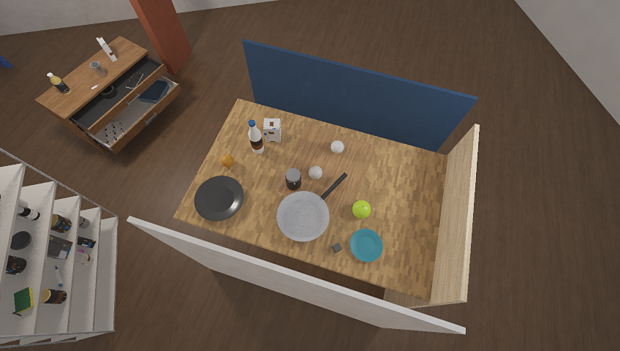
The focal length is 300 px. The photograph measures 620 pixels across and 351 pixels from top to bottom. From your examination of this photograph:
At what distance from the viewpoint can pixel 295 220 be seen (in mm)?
1374

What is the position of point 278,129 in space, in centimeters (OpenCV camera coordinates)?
(-15.6, -22.5, 146.3)

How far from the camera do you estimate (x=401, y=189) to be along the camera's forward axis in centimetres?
146.4

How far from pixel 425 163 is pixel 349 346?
1256mm

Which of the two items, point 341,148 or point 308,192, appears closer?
point 308,192

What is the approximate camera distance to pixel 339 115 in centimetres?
184.3

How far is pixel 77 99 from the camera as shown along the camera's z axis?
2.114 m

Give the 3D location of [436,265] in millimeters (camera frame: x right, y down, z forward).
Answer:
(548, 387, 1284)

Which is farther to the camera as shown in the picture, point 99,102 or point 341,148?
point 99,102

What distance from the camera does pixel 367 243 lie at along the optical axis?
1336 mm

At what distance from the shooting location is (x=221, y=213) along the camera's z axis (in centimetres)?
137.5

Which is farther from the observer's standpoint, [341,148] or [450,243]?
[341,148]

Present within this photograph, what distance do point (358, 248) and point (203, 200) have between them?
0.752 metres

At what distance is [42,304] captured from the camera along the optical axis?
5.126ft

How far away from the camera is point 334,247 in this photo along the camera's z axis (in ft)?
4.257

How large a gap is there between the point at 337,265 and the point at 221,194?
0.636 metres

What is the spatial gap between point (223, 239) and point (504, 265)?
6.706ft

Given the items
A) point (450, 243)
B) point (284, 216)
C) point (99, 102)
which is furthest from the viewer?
point (99, 102)

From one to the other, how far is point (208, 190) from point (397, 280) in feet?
3.123

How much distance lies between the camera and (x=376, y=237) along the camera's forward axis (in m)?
1.341

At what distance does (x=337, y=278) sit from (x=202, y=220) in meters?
1.108

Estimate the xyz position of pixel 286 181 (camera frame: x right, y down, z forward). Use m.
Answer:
(-0.107, 0.029, 1.376)

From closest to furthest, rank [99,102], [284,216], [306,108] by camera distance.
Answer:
1. [284,216]
2. [306,108]
3. [99,102]
